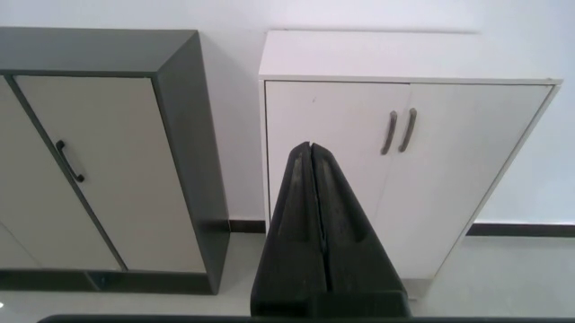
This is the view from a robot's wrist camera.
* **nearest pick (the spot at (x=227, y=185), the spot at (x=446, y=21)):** The spot at (x=446, y=21).
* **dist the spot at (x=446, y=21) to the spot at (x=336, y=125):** 15.8 inches.
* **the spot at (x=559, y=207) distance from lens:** 41.3 inches.
